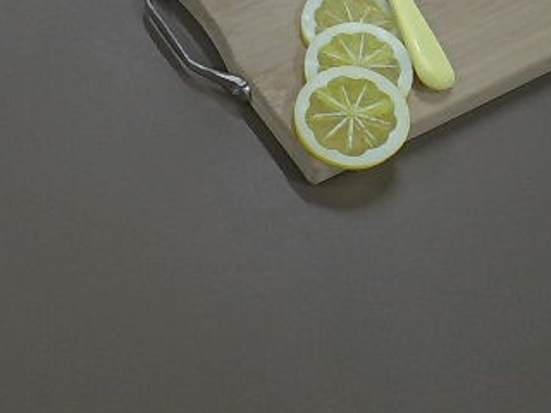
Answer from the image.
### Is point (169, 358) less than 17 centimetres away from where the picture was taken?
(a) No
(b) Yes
(a) No

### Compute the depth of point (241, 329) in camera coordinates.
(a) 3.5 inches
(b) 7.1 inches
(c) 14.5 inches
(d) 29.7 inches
(c) 14.5 inches

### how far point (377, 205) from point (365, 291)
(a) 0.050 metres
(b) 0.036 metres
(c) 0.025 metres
(a) 0.050 metres

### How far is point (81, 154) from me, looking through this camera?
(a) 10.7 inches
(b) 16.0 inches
(b) 16.0 inches

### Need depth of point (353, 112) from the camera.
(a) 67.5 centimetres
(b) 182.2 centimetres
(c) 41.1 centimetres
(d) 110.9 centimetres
(c) 41.1 centimetres

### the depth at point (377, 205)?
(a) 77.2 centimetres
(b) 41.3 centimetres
(b) 41.3 centimetres

